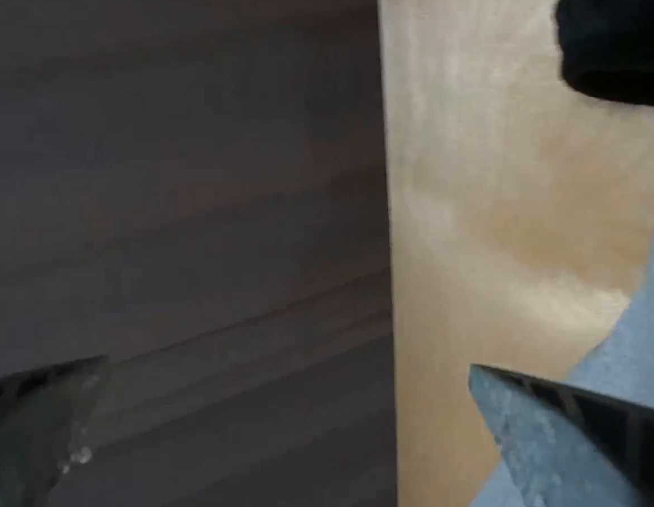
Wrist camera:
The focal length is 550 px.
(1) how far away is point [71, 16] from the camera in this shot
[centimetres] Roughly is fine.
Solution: I'd estimate 65 centimetres.
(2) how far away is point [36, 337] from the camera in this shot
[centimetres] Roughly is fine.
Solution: I'd estimate 78 centimetres.
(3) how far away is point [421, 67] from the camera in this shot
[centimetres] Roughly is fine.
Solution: I'd estimate 28 centimetres.
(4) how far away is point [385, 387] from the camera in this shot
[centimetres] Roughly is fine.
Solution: I'd estimate 117 centimetres.
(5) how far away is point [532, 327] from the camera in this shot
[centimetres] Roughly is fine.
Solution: I'd estimate 27 centimetres.
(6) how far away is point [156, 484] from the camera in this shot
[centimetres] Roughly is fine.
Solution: I'd estimate 97 centimetres.
